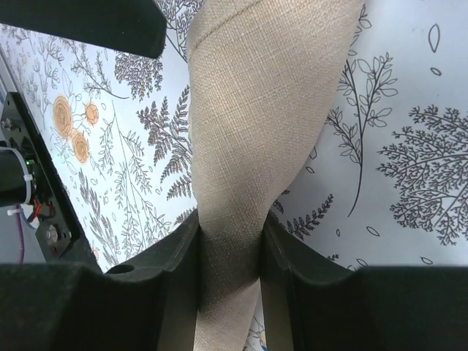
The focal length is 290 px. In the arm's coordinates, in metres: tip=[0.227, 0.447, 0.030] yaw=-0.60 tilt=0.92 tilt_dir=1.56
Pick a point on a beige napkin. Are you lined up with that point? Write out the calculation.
Beige napkin: at (267, 58)
Where the gripper would land if lowered straight down: (245, 210)
Gap right in the image: about 0.035 m
Gap up in the image: about 0.068 m
Image right, in the arm's axes = (cos(yaw), sin(yaw)) = (cos(-0.60), sin(-0.60)) = (0.825, -0.565)
Image up, in the arm's axes = (-sin(yaw), cos(yaw)) = (0.565, 0.825)
Move = gap right * image right + gap up * image up = 0.035 * (0.825, -0.565) + 0.068 * (0.565, 0.825) = (0.067, 0.036) m
Target = tip + move = (0.227, 0.447) + (0.067, 0.036) = (0.294, 0.483) m
Distance to move = sqrt(0.067^2 + 0.036^2) = 0.076 m
Lined up (within 0.02 m)? 0.076 >= 0.02, so no
